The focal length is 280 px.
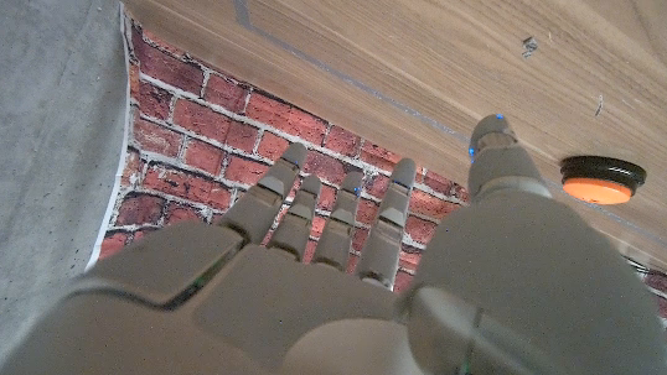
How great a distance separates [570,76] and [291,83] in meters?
0.410

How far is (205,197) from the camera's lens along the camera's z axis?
25.43 inches

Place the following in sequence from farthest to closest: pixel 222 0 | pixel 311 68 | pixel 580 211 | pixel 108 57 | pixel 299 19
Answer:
pixel 580 211, pixel 108 57, pixel 311 68, pixel 222 0, pixel 299 19

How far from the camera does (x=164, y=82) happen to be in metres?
0.608

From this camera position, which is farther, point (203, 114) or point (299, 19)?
point (203, 114)

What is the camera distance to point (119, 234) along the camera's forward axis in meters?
0.509

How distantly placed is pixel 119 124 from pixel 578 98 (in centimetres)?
74.6

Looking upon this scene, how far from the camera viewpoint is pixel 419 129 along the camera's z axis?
0.486 meters

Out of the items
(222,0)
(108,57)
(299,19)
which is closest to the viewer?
(299,19)

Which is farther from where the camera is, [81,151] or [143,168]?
[143,168]

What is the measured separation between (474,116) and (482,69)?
10.3 cm

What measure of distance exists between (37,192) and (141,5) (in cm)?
31.7

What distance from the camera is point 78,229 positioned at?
581 millimetres

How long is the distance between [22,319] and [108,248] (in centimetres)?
20.0

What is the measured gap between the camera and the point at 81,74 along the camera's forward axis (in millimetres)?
461

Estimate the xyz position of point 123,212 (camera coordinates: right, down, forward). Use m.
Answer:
(-0.371, 0.042, 0.507)

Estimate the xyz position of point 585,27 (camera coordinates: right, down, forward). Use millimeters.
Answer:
(177, -103, 190)

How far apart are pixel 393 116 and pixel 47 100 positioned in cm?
51.3

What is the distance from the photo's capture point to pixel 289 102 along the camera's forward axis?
641mm

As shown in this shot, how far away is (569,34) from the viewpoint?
199mm

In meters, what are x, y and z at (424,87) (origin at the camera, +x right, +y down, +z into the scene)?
(0.115, -0.116, 0.347)

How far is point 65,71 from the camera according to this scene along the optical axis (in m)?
0.430
